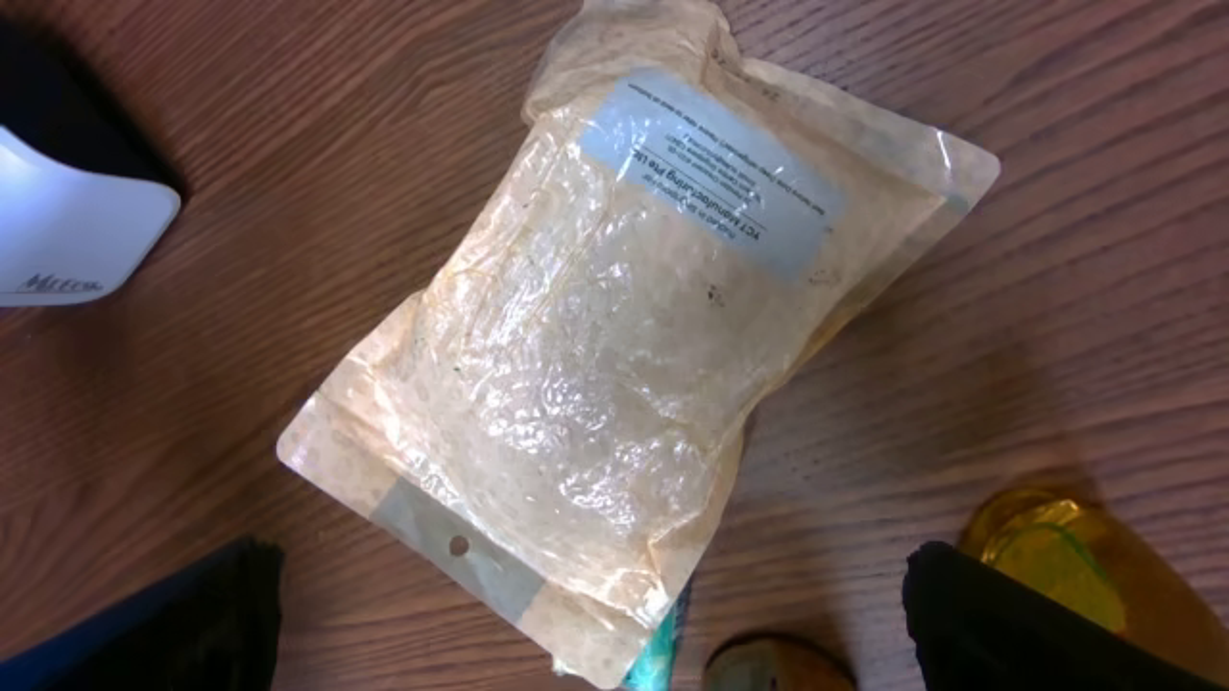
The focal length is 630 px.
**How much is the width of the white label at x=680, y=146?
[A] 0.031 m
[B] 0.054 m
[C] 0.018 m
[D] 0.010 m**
[A] 0.031 m

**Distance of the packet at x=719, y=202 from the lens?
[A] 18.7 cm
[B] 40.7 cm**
[A] 18.7 cm

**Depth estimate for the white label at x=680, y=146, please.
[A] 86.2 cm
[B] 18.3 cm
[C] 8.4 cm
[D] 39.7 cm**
[B] 18.3 cm

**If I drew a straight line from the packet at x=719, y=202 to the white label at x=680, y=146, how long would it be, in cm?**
2.0 cm.

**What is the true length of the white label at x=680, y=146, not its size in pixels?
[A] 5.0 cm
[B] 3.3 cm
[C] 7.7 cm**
[C] 7.7 cm

